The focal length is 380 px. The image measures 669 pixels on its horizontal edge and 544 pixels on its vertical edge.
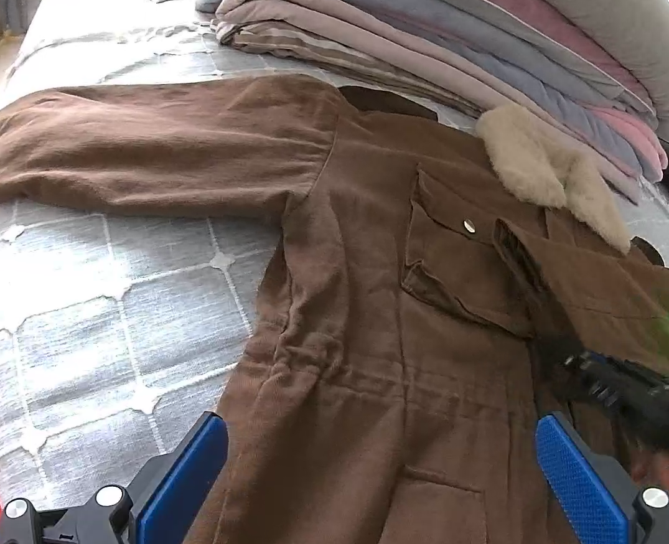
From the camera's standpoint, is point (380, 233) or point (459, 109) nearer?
point (380, 233)

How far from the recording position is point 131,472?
15.2 centimetres

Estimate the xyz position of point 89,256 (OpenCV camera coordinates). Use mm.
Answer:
(-160, -14, 213)

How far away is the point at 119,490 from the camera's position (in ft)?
0.214

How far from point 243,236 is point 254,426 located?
0.470 ft

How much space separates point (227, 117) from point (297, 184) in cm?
11.5

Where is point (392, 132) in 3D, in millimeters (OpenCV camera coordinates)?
(58, -149, 384)

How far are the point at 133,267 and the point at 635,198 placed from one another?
877 mm

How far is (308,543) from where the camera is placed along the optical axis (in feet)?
0.494

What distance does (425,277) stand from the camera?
282mm

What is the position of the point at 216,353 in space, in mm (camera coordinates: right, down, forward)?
(-70, 46, 214)

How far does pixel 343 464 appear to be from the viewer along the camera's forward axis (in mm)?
183

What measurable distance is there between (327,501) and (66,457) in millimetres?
137

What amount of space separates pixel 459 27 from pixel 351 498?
593 millimetres

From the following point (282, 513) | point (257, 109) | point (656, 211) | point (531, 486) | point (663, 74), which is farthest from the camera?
point (656, 211)

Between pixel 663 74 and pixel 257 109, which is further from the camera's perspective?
pixel 663 74

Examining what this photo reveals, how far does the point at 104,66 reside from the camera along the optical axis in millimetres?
356

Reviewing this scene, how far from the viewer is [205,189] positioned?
0.250 meters

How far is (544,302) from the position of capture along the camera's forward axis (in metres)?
0.291

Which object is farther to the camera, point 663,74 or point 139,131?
point 663,74

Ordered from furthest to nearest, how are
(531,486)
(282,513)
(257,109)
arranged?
(257,109), (531,486), (282,513)

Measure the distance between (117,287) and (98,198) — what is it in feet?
0.231

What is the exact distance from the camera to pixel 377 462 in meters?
0.187
